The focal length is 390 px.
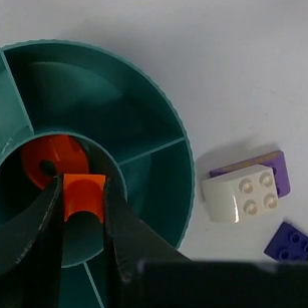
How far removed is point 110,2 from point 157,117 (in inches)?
4.27

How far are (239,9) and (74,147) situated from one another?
0.174 m

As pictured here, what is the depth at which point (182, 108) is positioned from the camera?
309mm

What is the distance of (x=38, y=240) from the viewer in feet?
0.281

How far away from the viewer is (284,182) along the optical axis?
1.072ft

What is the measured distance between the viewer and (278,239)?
0.340 metres

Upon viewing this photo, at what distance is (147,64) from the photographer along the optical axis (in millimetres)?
296

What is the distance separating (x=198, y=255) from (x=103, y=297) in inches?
5.17

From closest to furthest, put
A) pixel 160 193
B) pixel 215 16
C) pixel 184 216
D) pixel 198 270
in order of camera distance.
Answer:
1. pixel 198 270
2. pixel 184 216
3. pixel 160 193
4. pixel 215 16

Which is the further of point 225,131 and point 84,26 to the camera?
point 225,131

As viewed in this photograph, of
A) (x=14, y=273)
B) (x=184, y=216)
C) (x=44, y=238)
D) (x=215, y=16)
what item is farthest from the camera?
(x=215, y=16)

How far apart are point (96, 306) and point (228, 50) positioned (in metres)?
0.211

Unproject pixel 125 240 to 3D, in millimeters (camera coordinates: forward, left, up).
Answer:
(88, 6, -19)

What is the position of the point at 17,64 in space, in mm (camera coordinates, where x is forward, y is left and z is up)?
(227, 82, 54)

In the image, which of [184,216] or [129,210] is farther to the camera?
[184,216]

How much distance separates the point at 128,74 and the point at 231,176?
0.400 ft

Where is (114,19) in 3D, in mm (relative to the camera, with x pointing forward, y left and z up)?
(284, 29, 99)

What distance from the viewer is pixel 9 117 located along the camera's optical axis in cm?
25.0

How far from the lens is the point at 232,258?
0.338 metres

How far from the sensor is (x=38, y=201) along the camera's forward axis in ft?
0.373

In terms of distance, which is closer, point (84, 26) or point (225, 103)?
point (84, 26)

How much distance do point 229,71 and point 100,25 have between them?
108 mm

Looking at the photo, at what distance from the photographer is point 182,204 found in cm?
22.2
